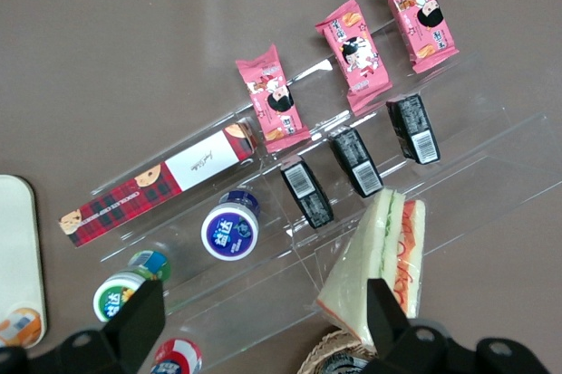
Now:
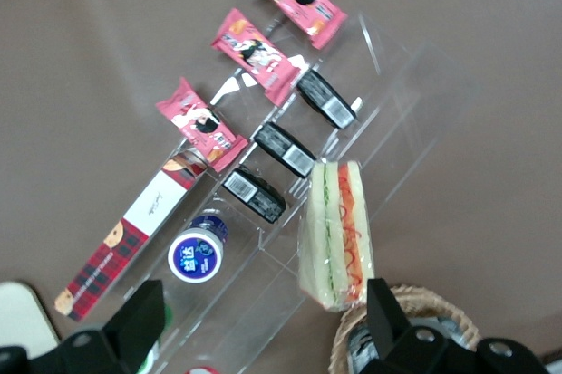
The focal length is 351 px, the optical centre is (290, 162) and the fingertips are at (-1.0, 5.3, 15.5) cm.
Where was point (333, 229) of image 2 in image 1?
[387, 263]
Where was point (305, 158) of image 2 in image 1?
[373, 178]
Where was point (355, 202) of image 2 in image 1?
[415, 244]
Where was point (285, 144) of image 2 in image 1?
[360, 157]
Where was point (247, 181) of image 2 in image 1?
[309, 178]
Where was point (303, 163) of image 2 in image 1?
[370, 182]
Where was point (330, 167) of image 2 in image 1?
[397, 198]
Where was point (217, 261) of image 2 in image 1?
[250, 246]
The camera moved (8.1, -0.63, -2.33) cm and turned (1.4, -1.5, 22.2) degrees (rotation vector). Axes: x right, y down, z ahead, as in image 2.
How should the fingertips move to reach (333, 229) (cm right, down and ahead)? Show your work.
In image 1: (387, 263)
Lens distortion: small
Corrected for the turn = (387, 263) rotated by (-1.4, 1.5, -22.2) degrees = (431, 226)
Parallax in x = 431 - 333 = 98 px
Pixels from centre = 431 - 290 = 141 px
Depth = (focal length * move right - pixels from centre * move ahead) / parallax = (351 * 8.1 - 141 * (-2.33)) / 98 = (2843.1 - (-328.53)) / 98 = 3171.63 / 98 = 32.4 cm
Right of the camera = (x - centre x) * depth / focal length = (333 - 290) * 32.4 / 351 = 4.0 cm
Down from the camera = (y - centre y) * depth / focal length = (229 - 162) * 32.4 / 351 = 6.2 cm
From the fingertips = (right, down, depth) - fingertips = (4.0, 6.2, 32.4) - (-1.0, 5.3, 15.5) = (5.0, 0.9, 16.9) cm
Between the fingers? no
